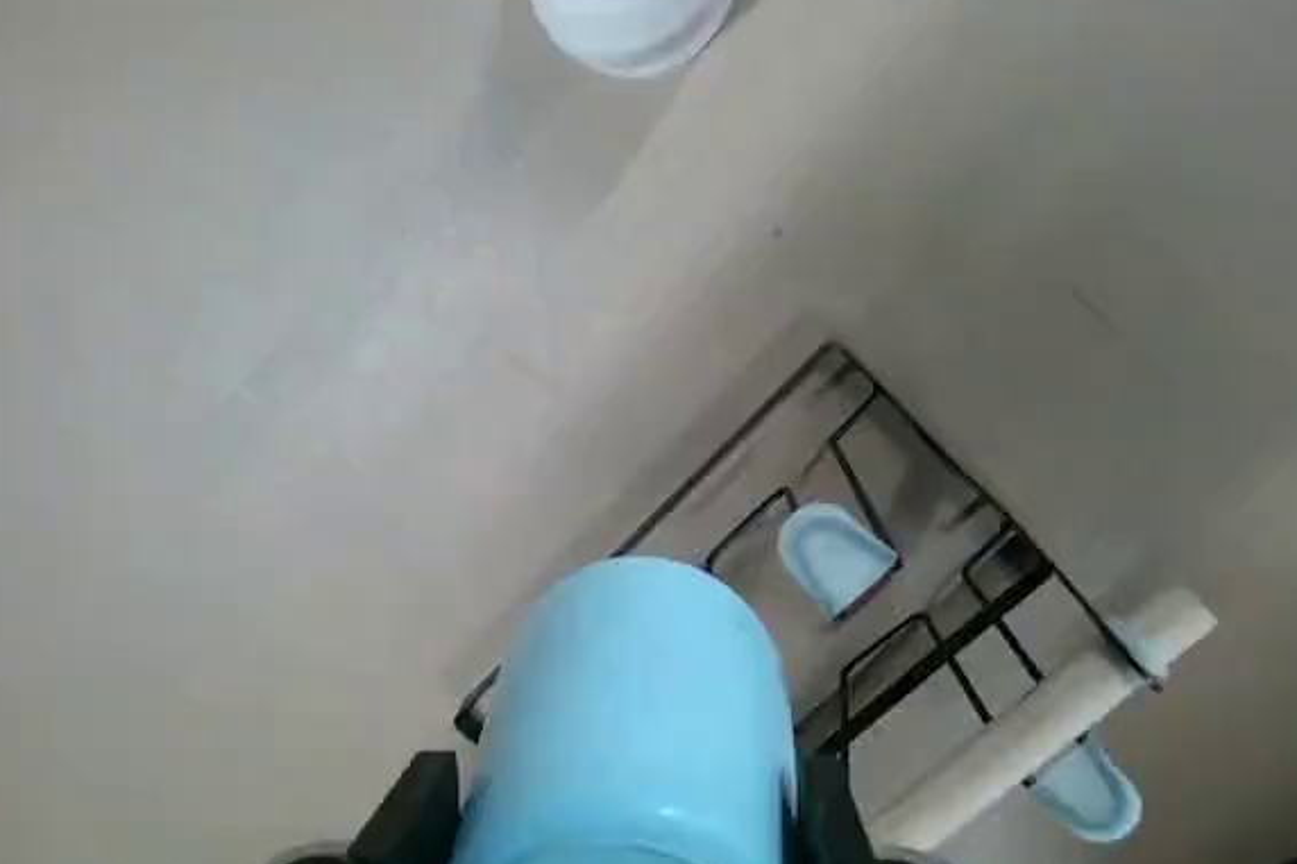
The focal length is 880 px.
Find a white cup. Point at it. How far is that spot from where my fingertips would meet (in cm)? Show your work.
Where the fingertips would meet: at (630, 792), depth ~ 15.6 cm
White cup: at (631, 12), depth ~ 26.6 cm
Ahead = object depth - fingertip depth = 26.6 - 15.6 = 11.0 cm
Right of the fingertips ~ -0.6 cm
Down from the fingertips ~ -20.1 cm
Distance = sqrt(ahead**2 + right**2 + down**2) = sqrt(11.0**2 + (-0.6)**2 + (-20.1)**2) = 22.9 cm
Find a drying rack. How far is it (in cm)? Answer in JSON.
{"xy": [1014, 549], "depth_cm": 36.7}
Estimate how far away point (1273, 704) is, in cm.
38.9
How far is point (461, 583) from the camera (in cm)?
37.2
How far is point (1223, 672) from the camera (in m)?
0.385
